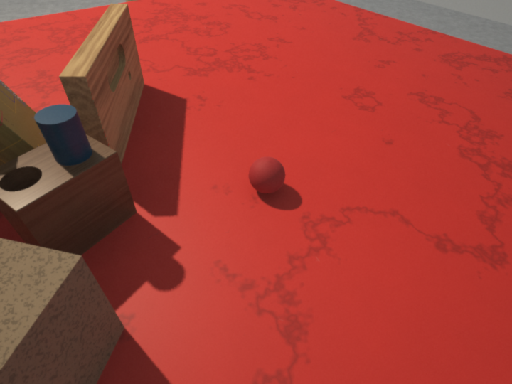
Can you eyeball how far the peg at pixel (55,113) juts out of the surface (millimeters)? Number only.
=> 38
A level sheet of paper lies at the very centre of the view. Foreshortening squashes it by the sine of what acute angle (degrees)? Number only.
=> 45
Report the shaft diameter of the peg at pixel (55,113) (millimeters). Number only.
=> 28
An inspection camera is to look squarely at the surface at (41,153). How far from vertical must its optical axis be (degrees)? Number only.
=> 0
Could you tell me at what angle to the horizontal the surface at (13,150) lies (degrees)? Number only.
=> 90
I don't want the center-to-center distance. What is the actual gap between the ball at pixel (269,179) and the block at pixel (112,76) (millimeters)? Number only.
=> 149
